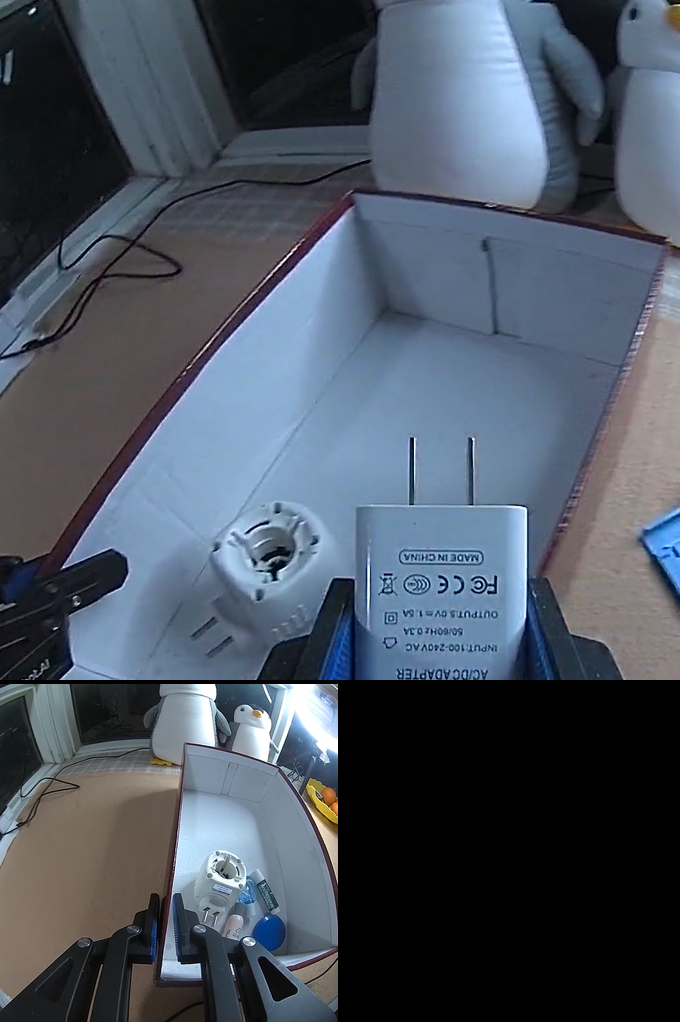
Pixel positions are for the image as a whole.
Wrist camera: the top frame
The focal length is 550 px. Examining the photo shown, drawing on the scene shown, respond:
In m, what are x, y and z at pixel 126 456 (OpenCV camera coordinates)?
(-0.100, 0.049, 0.239)

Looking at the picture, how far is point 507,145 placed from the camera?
0.384 metres

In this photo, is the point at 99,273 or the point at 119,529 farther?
the point at 99,273

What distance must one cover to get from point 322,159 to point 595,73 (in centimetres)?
34.5

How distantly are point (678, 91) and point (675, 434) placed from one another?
234 mm

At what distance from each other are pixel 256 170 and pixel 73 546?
0.536 m

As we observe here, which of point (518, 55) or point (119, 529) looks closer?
point (119, 529)

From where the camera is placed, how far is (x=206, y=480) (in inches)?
11.32

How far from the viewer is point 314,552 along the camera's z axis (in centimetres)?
23.4

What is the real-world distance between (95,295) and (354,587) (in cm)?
55.0

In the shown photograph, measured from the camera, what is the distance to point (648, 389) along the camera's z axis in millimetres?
295

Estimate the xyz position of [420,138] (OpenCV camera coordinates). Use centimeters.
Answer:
(5.7, -16.0, 41.2)

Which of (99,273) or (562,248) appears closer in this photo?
(562,248)

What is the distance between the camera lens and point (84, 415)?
1.419 feet

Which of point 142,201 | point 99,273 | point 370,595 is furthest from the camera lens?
point 142,201

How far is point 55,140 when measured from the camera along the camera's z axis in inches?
24.14

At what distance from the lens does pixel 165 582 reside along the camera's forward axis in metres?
0.270

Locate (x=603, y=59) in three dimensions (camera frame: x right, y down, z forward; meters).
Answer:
(0.189, -0.232, 0.360)

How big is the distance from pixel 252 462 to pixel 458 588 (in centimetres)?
23.5

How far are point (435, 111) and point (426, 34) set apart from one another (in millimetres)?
62

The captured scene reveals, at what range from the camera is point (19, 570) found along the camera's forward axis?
0.199 m

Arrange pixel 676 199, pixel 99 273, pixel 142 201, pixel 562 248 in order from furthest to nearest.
pixel 142 201, pixel 99 273, pixel 676 199, pixel 562 248

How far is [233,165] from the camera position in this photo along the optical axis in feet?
2.294
